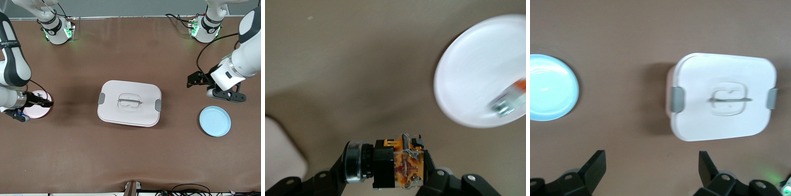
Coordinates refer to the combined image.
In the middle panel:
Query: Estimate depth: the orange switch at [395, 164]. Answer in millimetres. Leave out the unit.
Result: 133
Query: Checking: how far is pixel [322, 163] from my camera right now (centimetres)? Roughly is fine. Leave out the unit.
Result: 42
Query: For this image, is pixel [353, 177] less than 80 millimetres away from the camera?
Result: no
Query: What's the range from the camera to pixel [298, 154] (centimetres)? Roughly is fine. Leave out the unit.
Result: 38
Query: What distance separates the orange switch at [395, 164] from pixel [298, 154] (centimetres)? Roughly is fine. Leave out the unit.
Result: 35
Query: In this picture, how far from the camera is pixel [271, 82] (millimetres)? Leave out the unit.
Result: 322
